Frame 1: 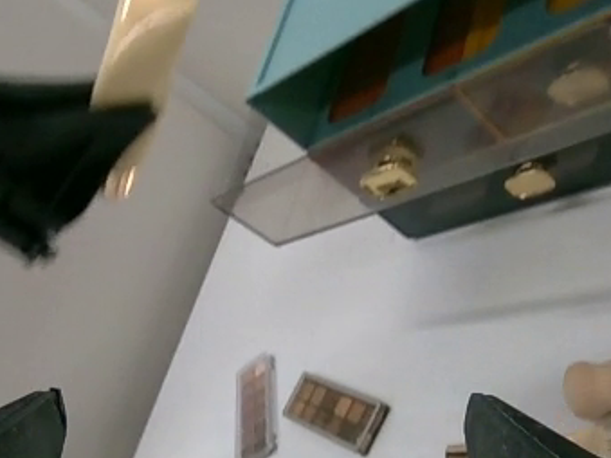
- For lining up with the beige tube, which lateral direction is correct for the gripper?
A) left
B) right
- A) left
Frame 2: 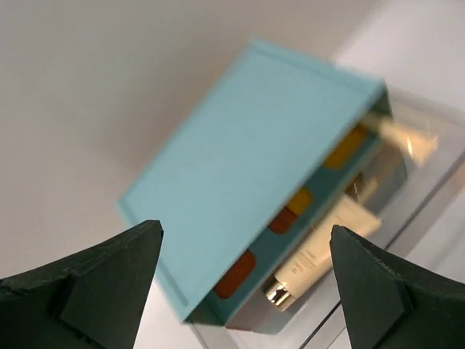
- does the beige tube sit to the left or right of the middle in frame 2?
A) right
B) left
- A) right
